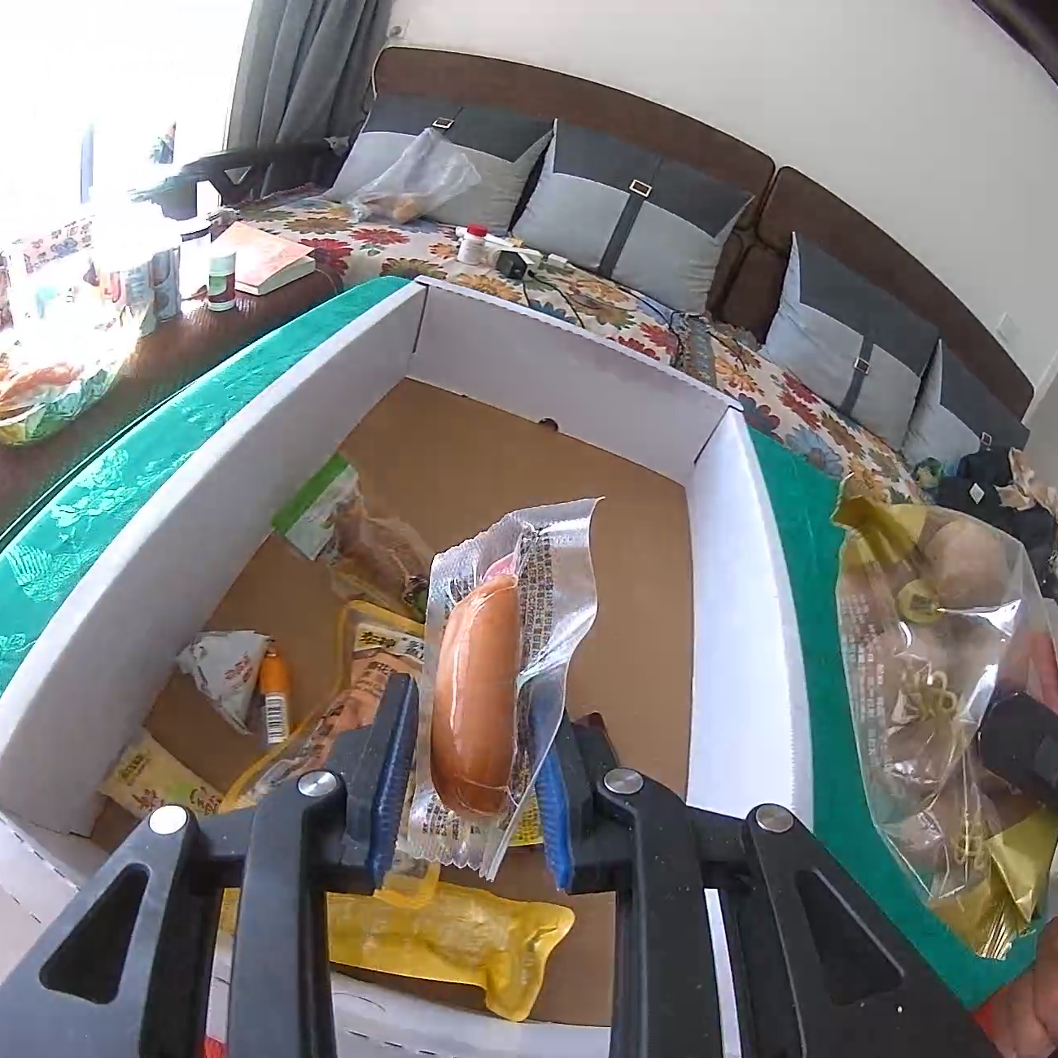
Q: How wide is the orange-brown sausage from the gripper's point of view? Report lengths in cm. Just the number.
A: 1.8
